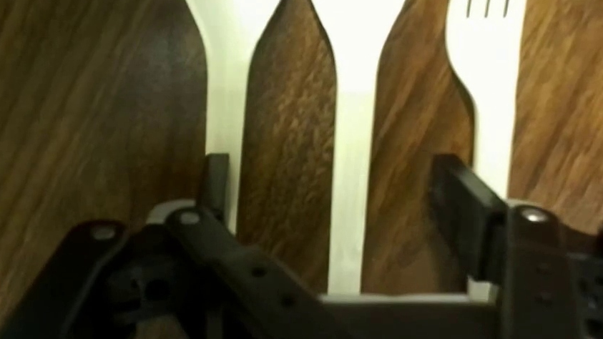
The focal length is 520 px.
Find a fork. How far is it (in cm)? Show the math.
Pixel: (486, 13)
Edges: (446, 42), (519, 52)
Apparent size = √((519 − 446)² + (52 − 42)²) = 74 px
Actual size ≈ 2.4 cm
Distance from the camera = focal length × actual size / apparent size = 520 × 2.4 / 74 = 16.9 cm
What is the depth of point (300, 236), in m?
0.178
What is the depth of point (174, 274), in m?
0.116
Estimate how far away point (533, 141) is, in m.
0.180
